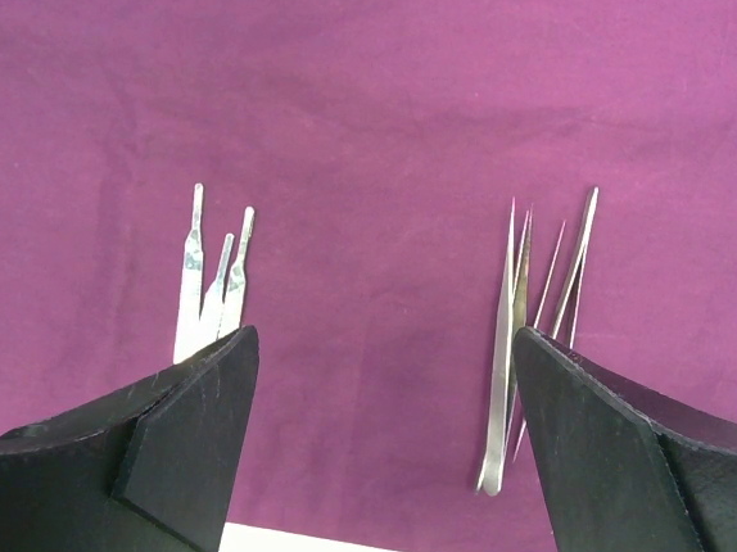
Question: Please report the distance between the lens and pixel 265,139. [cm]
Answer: 24.2 cm

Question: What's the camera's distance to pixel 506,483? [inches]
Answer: 9.2 in

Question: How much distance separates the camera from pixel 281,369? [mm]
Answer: 244 mm

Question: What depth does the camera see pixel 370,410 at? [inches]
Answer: 9.4 in

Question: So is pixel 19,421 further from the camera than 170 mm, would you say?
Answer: Yes

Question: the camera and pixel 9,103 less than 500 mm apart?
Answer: Yes

